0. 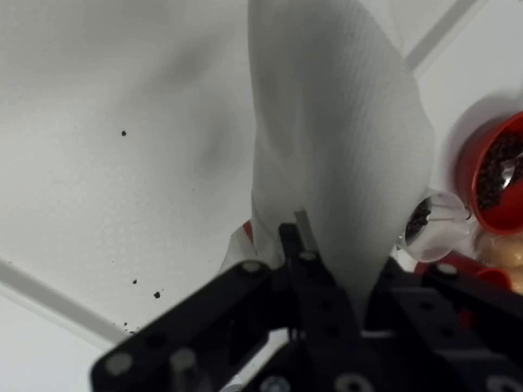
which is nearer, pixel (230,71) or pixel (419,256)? pixel (230,71)
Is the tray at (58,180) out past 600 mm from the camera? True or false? false
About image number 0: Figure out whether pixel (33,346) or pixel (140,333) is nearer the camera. pixel (140,333)
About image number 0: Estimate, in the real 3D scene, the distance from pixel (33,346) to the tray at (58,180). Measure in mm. about 180 mm
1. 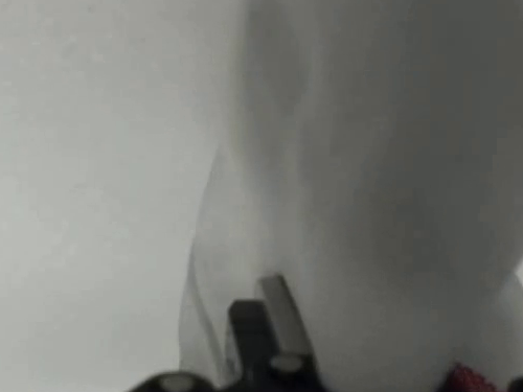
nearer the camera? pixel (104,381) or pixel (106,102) pixel (106,102)
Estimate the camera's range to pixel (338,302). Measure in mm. about 138 mm
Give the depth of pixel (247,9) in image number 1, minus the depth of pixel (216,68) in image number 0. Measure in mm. -60 mm
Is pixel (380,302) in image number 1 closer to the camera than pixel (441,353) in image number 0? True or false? false
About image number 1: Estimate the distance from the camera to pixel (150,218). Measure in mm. about 388 mm
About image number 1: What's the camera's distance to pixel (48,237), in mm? about 385 mm
